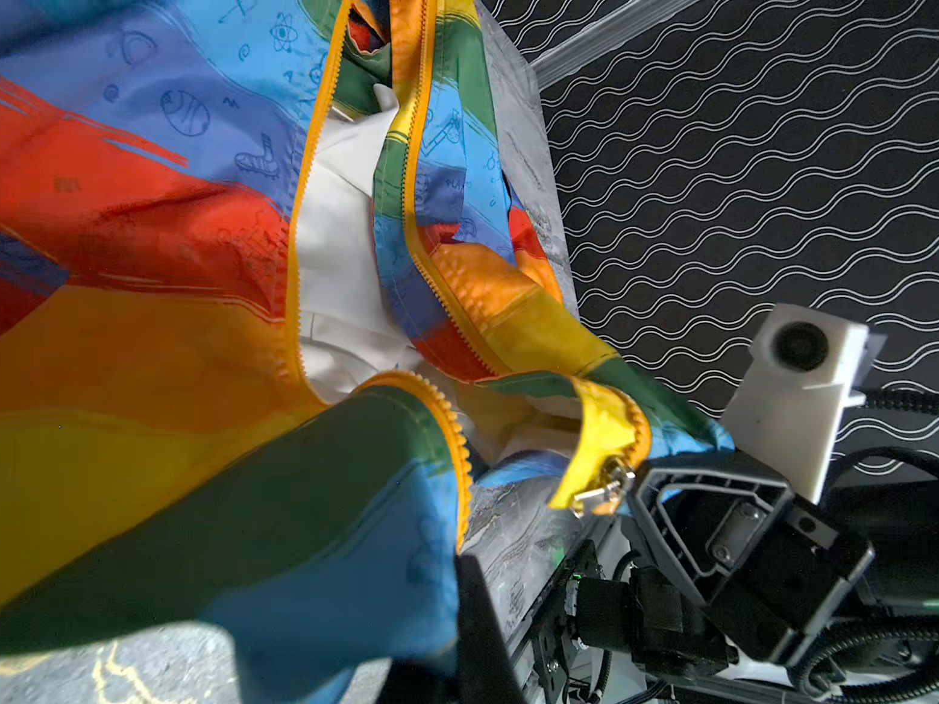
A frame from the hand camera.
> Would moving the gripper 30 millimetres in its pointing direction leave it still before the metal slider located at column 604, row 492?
Yes
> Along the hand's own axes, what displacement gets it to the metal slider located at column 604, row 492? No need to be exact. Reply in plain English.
In the tool frame, the offset from the fingertips to the metal slider located at column 604, row 492 is 60 millimetres to the right, 32 millimetres down and 53 millimetres forward.
